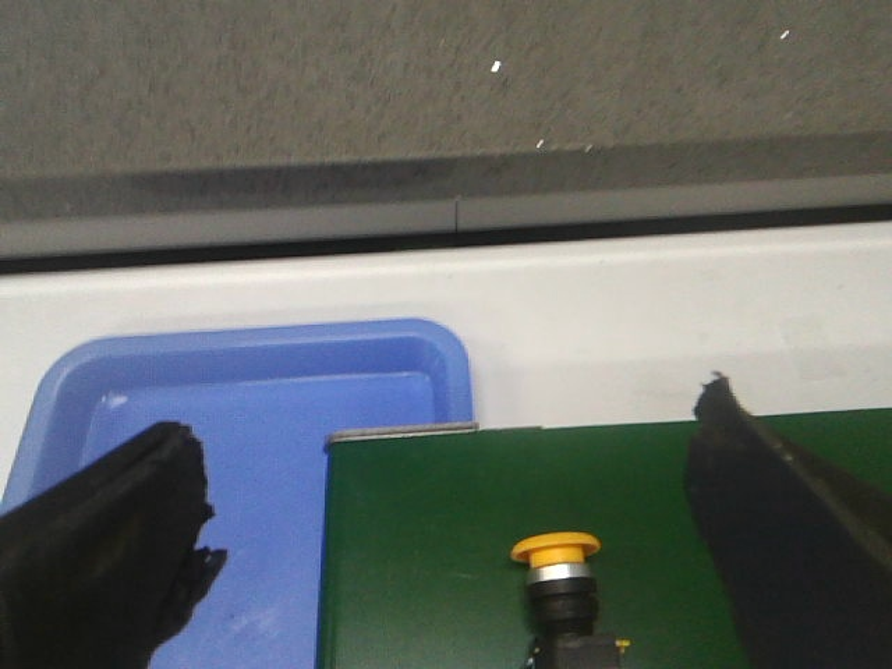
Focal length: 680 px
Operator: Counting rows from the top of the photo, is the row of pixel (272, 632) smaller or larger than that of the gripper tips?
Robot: Larger
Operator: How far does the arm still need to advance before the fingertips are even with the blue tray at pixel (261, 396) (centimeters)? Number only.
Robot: 29.6
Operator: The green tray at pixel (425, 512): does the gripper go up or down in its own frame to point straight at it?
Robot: down
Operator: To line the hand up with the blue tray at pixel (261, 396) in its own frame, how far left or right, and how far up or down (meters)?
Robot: left 0.114, then down 0.136
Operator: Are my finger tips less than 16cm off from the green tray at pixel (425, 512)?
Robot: No
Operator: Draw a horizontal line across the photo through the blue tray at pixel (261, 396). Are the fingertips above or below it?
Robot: Below
